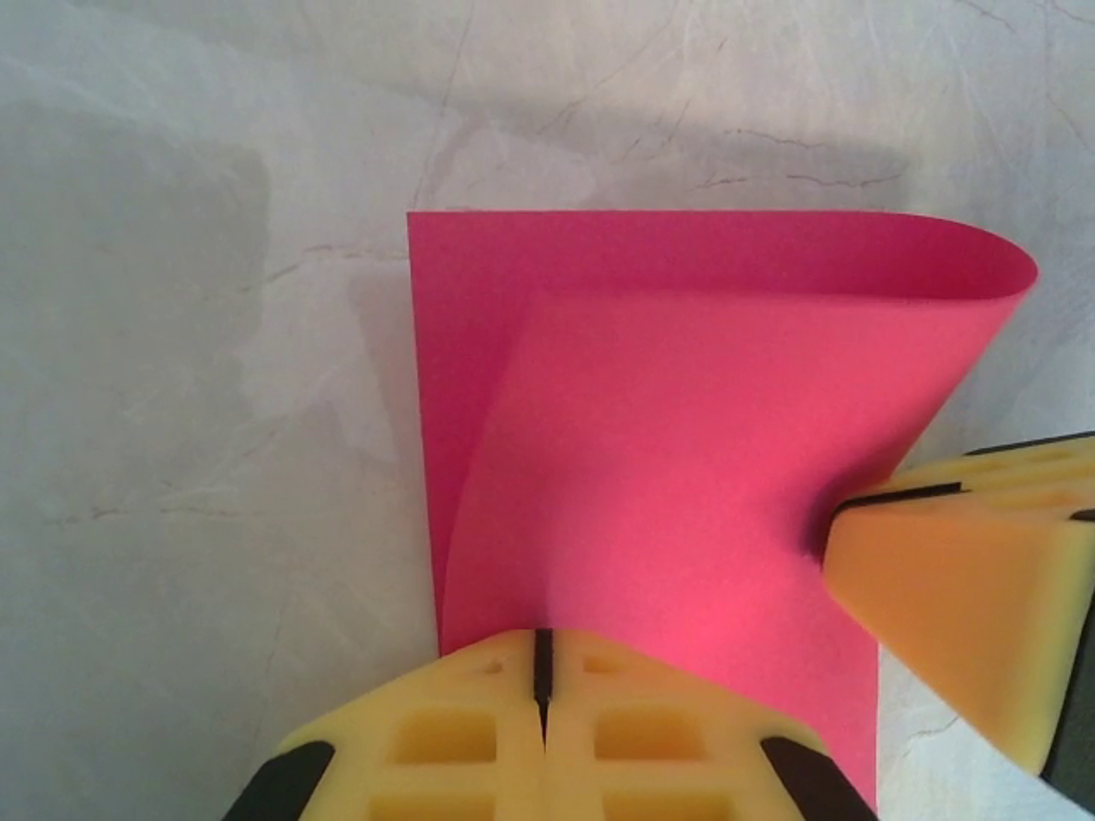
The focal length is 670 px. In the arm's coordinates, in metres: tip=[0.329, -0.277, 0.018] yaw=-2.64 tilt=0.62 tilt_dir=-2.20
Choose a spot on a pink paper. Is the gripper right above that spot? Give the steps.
Pink paper: pixel (659, 392)
Going straight down, the gripper lands at: (539, 663)
Error right in the picture ≈ 0.018 m
Error up in the picture ≈ 0.038 m
Picture right, in the arm's axes = (cos(yaw), sin(yaw)) = (cos(-2.64), sin(-2.64)) = (-0.877, -0.481)
Picture up, in the arm's axes = (-sin(yaw), cos(yaw)) = (0.481, -0.877)
Move = error right * picture right + error up * picture up = 0.018 * (-0.877, -0.481) + 0.038 * (0.481, -0.877) = (0.002, -0.042) m
New position = tip + move = (0.329, -0.277) + (0.002, -0.042) = (0.331, -0.319) m
Distance to move = sqrt(0.002^2 + (-0.042)^2) = 0.042 m
Lined up (within 0.02 m)? 0.042 >= 0.02, so no
